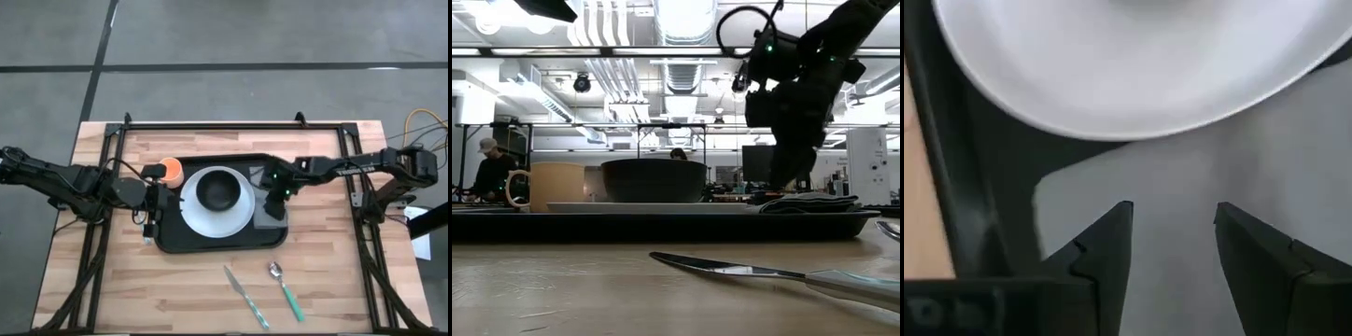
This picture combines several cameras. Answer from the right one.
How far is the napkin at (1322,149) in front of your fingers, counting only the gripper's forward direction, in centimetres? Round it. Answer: The napkin at (1322,149): 3 centimetres.
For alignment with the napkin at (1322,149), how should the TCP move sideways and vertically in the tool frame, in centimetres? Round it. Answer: It needs 6 centimetres right and 2 centimetres up.
